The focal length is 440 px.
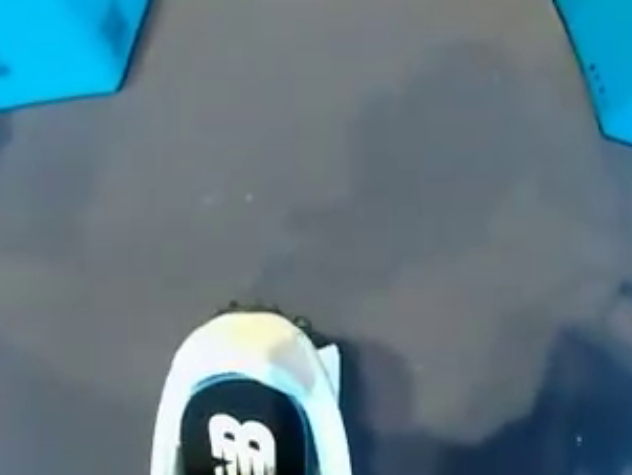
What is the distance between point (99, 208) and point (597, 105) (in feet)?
1.390

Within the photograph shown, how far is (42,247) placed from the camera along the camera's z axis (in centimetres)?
28.2

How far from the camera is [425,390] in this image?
0.258m

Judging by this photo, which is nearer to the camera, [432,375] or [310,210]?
[432,375]

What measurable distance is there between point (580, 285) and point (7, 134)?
480mm

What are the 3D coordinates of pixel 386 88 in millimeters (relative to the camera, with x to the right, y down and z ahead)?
(56, -116, 326)

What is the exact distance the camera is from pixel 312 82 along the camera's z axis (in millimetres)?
326

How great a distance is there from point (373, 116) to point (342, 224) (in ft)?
0.297

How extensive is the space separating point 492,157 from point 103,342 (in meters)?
0.306

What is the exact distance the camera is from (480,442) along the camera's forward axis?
248 mm

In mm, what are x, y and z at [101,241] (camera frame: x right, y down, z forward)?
(-149, -1, 284)

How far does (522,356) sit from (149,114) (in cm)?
32.0

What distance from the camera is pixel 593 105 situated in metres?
0.336

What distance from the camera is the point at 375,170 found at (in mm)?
303

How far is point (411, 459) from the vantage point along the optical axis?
24.5 cm

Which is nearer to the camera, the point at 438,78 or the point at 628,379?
the point at 628,379

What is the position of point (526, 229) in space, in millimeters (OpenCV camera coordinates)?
(152, -12, 295)

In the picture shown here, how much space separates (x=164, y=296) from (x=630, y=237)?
364mm

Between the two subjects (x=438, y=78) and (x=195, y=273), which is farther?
(x=438, y=78)

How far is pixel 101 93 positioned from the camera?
1.052 feet

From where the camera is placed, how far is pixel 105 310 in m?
0.268
